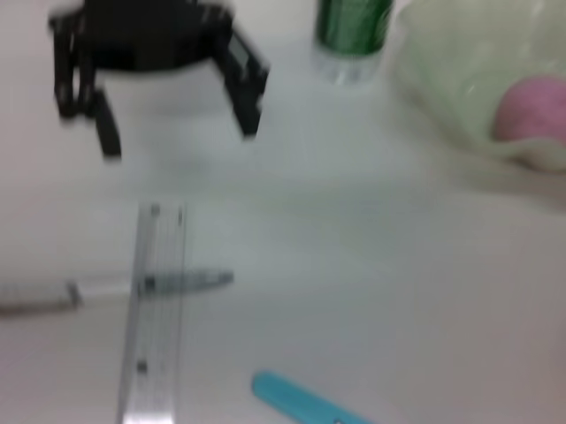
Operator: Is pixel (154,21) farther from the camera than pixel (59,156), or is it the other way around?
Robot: Pixel (59,156)
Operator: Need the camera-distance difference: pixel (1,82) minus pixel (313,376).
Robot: 4.9 in
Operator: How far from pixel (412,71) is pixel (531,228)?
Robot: 5.5 in
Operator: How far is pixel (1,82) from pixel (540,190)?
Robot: 16.3 in
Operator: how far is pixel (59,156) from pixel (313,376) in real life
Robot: 9.1 in
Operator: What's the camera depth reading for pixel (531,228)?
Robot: 14.4 in
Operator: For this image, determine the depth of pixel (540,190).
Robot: 15.2 in
